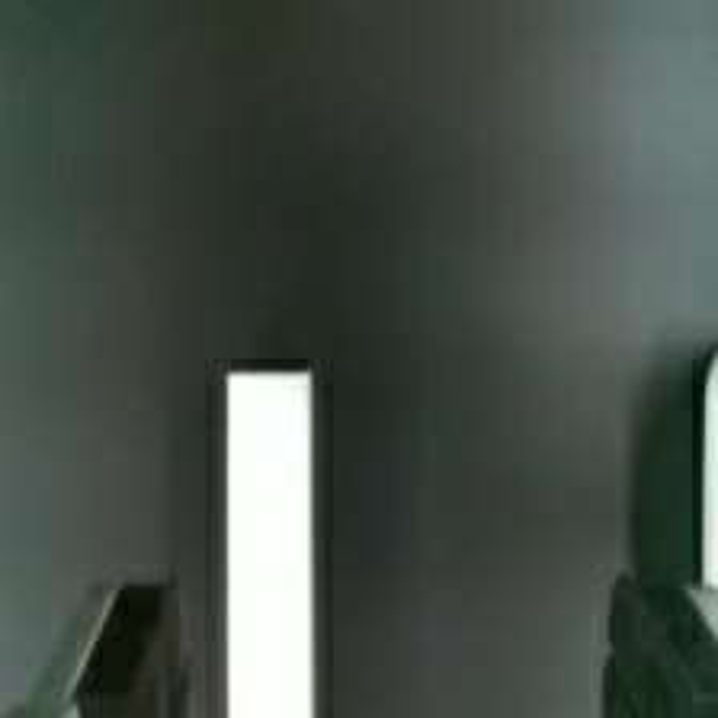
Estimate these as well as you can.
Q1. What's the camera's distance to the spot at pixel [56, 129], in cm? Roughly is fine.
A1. 16cm

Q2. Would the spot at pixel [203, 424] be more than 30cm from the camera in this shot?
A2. No

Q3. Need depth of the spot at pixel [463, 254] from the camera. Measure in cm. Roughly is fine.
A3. 17cm

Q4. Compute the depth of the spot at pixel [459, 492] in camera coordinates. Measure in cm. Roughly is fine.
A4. 17cm

